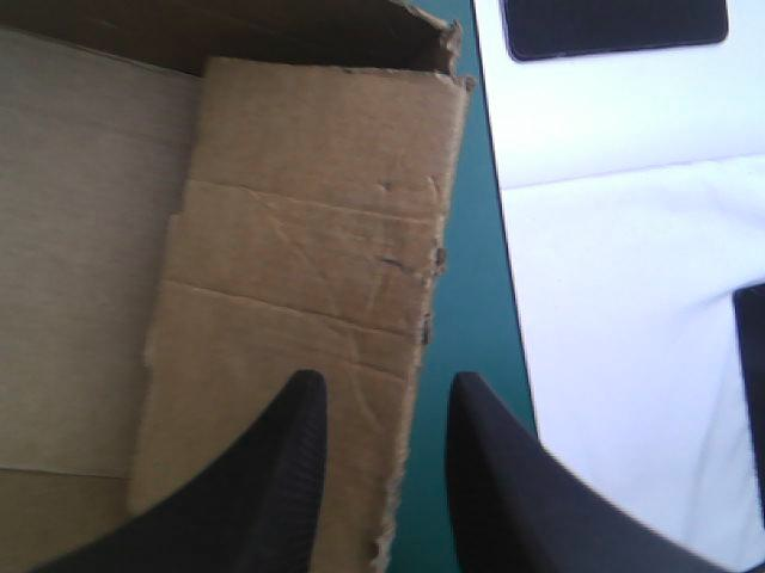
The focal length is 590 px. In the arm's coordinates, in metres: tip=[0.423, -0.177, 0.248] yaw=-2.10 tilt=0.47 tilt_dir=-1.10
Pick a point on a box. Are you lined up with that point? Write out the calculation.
Box: at (293, 170)
Going straight down, the gripper lands at: (323, 359)
Gap right in the image ≈ -0.010 m
Gap up in the image ≈ 0.065 m
Image right, in the arm's axes = (cos(yaw), sin(yaw)) = (cos(-2.10), sin(-2.10)) = (-0.505, -0.863)
Image up, in the arm's axes = (-sin(yaw), cos(yaw)) = (0.863, -0.505)
Move = gap right × image right + gap up × image up = -0.010 × (-0.505, -0.863) + 0.065 × (0.863, -0.505) = (0.061, -0.024) m
Goal = tip + move = (0.423, -0.177) + (0.061, -0.024) = (0.484, -0.201) m
Length of the move = √(0.061² + (-0.024)²) = 0.066 m
Lined up (within 0.02 m)? 0.066 ≥ 0.02, so no
